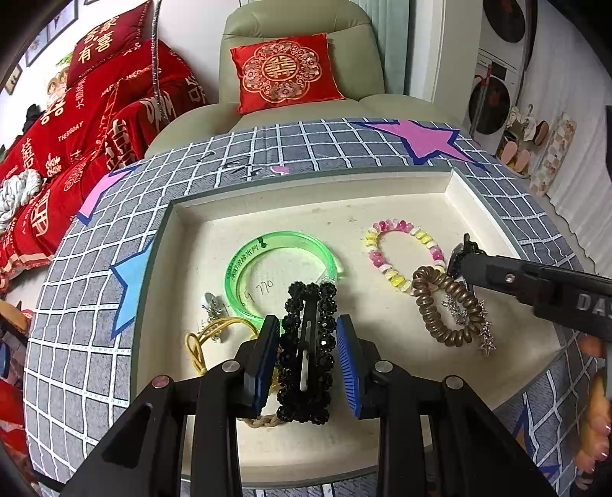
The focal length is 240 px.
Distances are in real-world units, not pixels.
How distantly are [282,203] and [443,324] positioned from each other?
0.545ft

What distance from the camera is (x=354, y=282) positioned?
16.4 centimetres

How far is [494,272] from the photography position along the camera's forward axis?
0.330ft

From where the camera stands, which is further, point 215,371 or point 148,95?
point 148,95

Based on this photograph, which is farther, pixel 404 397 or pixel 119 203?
pixel 119 203

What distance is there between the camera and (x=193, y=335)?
4.70 inches

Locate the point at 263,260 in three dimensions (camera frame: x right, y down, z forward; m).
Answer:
(-0.035, -0.001, 0.177)

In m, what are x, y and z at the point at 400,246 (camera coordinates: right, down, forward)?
(0.074, -0.013, 0.182)

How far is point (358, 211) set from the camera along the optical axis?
0.683 ft

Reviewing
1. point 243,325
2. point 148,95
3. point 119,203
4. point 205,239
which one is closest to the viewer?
point 243,325

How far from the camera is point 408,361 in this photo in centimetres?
12.9

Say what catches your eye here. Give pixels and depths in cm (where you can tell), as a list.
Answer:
- silver star clip (486, 337): 12.9 cm
- brown spiral hair tie (420, 301)
- black beaded hair clip (325, 306): 12.9 cm
- green armchair (298, 23)
- cream tray (306, 206): 21.4 cm
- green bangle (244, 263)

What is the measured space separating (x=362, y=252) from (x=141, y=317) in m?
0.166

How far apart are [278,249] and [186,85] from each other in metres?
1.394

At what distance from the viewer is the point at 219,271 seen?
0.572 feet

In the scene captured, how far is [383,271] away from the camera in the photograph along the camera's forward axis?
0.162 metres

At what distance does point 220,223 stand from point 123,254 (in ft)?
0.395

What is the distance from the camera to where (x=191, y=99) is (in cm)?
99.8
